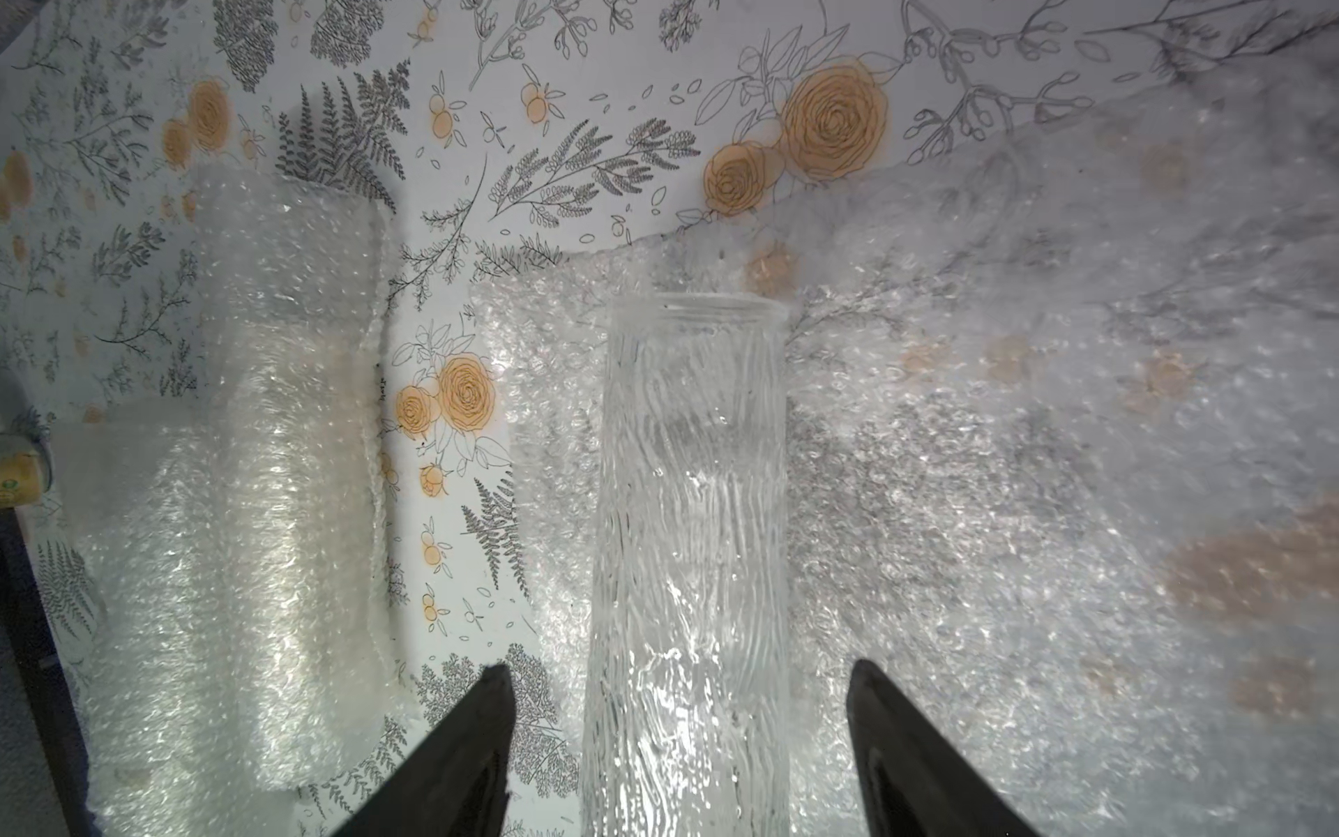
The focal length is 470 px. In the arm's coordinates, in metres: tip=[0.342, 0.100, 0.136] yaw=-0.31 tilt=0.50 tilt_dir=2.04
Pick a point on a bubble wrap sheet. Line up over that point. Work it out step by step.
Bubble wrap sheet: pixel (1062, 350)
Going straight down, the gripper lands at: (776, 512)
Offset right in the picture: about 0.098 m
Offset up in the picture: about 0.067 m
Picture right, in the arm's axes = (cos(yaw), sin(yaw)) = (cos(-0.31), sin(-0.31)) = (0.952, -0.305)
Picture up, in the arm's axes = (-sin(yaw), cos(yaw)) = (0.305, 0.952)
Move = offset right * picture right + offset up * picture up = 0.098 * (0.952, -0.305) + 0.067 * (0.305, 0.952) = (0.114, 0.034) m
Target = tip + move = (0.342, 0.100) + (0.114, 0.034) = (0.456, 0.134) m
Length of the move = sqrt(0.114^2 + 0.034^2) = 0.119 m
Already lined up (within 0.02 m)? 0.119 >= 0.02, so no
